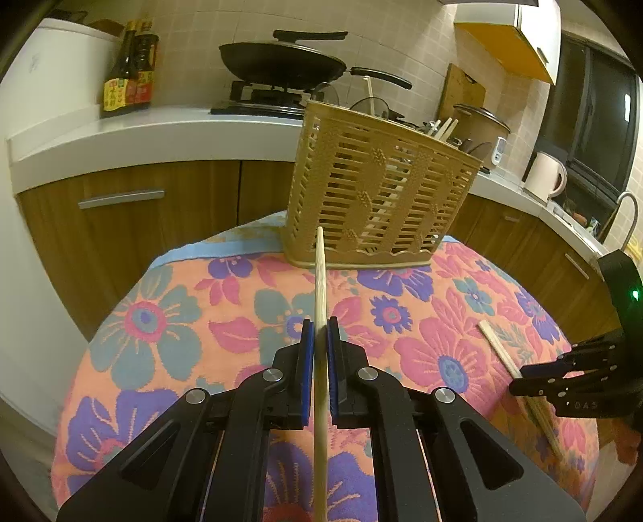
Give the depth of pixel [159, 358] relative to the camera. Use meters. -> Estimated at 0.127 m.
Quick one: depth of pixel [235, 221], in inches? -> It's roughly 13.6 in from the lens.
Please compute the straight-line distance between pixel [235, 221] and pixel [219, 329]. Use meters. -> I get 0.224 m.
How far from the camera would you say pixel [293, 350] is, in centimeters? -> I'd estimate 9.6 cm.
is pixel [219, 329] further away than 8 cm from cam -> yes
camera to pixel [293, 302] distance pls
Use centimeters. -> The depth is 19.5 cm.
